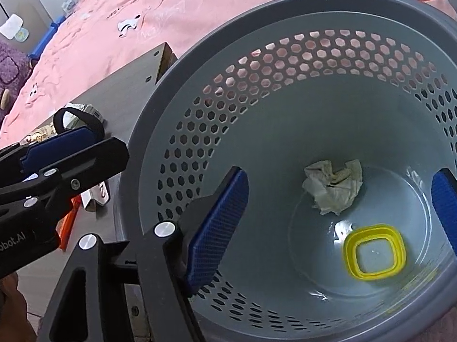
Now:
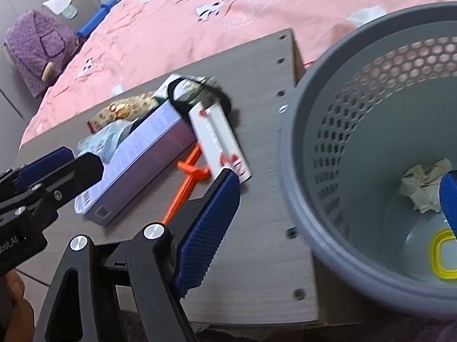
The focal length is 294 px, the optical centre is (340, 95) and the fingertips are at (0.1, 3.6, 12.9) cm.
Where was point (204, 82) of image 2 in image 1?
[83, 109]
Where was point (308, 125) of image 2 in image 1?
[149, 148]
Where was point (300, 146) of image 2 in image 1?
[138, 172]
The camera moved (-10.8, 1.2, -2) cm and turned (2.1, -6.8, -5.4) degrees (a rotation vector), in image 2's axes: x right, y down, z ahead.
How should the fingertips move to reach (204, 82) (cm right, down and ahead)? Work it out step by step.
In image 1: (83, 109)
Lens distortion: too large to triangulate
Estimated depth ≈ 27.2 cm
Right of the camera ≈ -13.6 cm
Down from the camera ≈ -1.3 cm
From the fingertips = (right, down, depth) - fingertips = (-13.6, -1.3, 27.2) - (0.1, 3.6, 12.9) = (-13.7, -4.9, 14.3) cm
If I closed now, would that point be between the fingertips? no
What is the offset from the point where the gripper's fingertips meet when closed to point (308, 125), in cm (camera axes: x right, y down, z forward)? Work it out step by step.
In image 1: (149, 148)
Lens distortion: too large to triangulate
Estimated depth ≈ 23.2 cm
Right of the camera = (x - centre x) * depth / focal length = (308 - 340) * 23.2 / 294 = -2.5 cm
Down from the camera = (y - centre y) * depth / focal length = (125 - 95) * 23.2 / 294 = 2.4 cm
From the fingertips = (right, down, depth) - fingertips = (-2.5, 2.4, 23.2) - (0.1, 3.6, 12.9) = (-2.6, -1.2, 10.3) cm
If I closed now, would that point be between the fingertips? no
